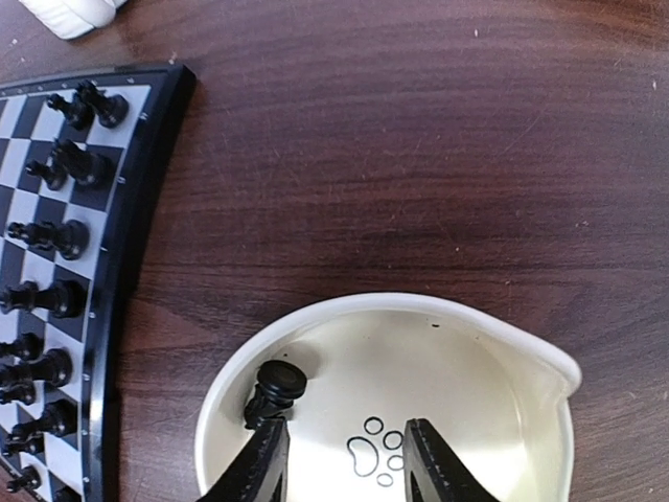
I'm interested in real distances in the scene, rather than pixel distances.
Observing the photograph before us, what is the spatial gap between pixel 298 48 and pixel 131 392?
0.187m

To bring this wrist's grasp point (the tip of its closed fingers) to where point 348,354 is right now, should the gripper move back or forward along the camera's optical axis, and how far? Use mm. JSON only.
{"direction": "forward", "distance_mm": 31}

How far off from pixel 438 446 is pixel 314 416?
0.062m

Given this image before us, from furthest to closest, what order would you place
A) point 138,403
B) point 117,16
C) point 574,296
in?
point 117,16 → point 138,403 → point 574,296

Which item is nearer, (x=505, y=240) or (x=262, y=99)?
(x=505, y=240)

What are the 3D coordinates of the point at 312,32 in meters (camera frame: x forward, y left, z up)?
(0.152, 0.014, 0.105)

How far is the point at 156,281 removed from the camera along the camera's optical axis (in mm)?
148

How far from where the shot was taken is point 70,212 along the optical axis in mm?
141

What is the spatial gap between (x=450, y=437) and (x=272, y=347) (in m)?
0.074

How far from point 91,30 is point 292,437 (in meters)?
0.286

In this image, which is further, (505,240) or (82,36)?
(82,36)

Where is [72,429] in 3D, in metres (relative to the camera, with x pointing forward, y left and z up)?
(0.129, 0.137, -0.093)

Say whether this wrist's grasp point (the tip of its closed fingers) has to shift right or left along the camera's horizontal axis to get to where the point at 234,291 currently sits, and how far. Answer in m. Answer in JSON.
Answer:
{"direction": "left", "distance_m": 0.045}

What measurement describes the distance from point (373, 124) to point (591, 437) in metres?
0.170

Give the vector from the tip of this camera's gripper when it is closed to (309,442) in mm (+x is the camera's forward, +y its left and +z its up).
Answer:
(31, 13, -21)

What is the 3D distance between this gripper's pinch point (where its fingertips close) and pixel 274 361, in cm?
4.0

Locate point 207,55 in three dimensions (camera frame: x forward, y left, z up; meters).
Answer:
(0.158, 0.069, 0.101)

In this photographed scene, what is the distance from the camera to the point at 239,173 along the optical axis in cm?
14.8

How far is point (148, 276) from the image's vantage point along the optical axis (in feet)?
0.490

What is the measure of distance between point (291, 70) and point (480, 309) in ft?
0.436

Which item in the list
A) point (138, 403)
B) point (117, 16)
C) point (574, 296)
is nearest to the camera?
point (574, 296)

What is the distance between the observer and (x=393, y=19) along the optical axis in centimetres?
14.7

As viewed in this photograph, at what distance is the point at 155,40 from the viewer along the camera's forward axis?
0.166 m

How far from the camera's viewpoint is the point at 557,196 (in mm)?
129

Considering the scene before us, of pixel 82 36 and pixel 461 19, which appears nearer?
pixel 461 19

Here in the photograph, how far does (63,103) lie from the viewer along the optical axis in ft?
0.440

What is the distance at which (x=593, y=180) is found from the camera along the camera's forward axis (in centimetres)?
12.7
